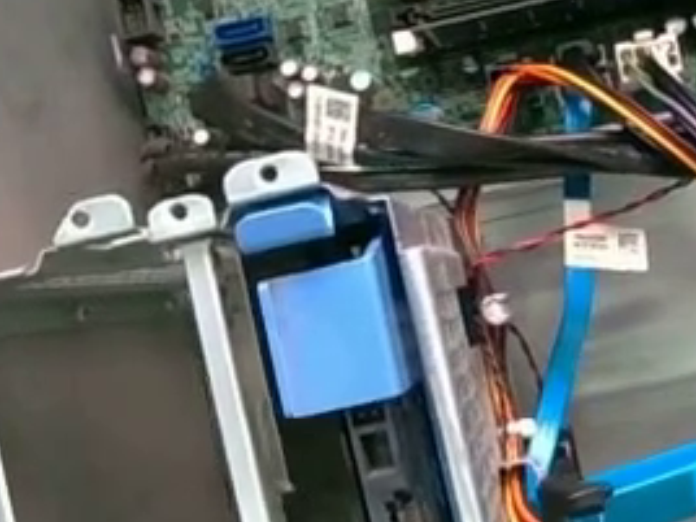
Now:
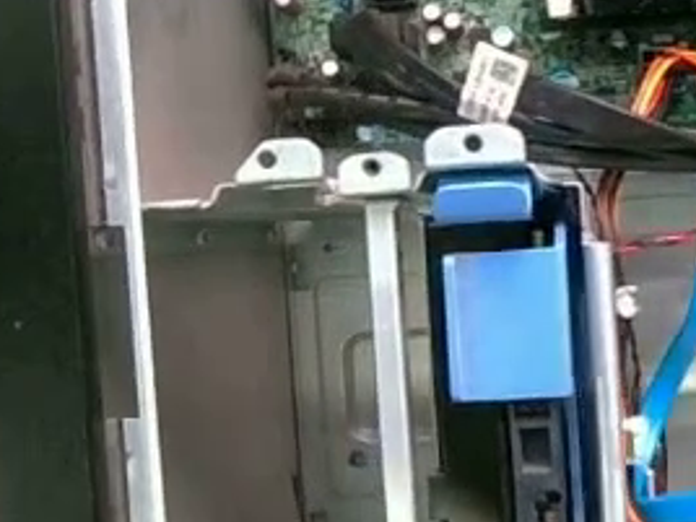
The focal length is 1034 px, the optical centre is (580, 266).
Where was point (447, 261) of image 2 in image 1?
[262, 287]
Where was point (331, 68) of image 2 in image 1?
[202, 137]
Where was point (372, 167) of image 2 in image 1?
[179, 211]
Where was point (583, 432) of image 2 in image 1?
[427, 430]
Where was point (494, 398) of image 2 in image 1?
[326, 410]
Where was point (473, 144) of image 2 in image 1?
[270, 174]
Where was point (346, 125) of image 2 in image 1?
hidden
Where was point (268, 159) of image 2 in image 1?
[82, 219]
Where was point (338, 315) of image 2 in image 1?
hidden
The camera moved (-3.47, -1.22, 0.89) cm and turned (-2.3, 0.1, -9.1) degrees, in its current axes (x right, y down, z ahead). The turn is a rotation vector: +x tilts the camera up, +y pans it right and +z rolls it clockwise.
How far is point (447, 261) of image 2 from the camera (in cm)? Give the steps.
Same point in image 1: (262, 287)
Lens distortion: small
Without the rotation = (262, 287) rotated by (2.3, -0.1, 9.1) degrees = (264, 195)
Disparity in x = 264 − 447 = -183 px
Pixels from centre = 264 − 580 = -316 px
Depth = (focal length × move right − pixels from centre × move ahead) / disparity = (1034 × (-3.47) − (-316) × 0.89) / (-183) = (-3587.98 − (-281.24)) / (-183) = -3306.74 / (-183) = 18.1 cm
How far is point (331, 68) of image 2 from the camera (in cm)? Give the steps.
Same point in image 1: (202, 137)
Lens distortion: small
Without the rotation = (202, 137) rotated by (2.3, -0.1, 9.1) degrees = (226, 36)
Disparity in x = 226 − 331 = -105 px
Pixels from centre = 226 − 580 = -354 px
Depth = (focal length × move right − pixels from centre × move ahead) / disparity = (1034 × (-3.47) − (-354) × 0.89) / (-105) = (-3587.98 − (-315.06)) / (-105) = -3272.92 / (-105) = 31.2 cm
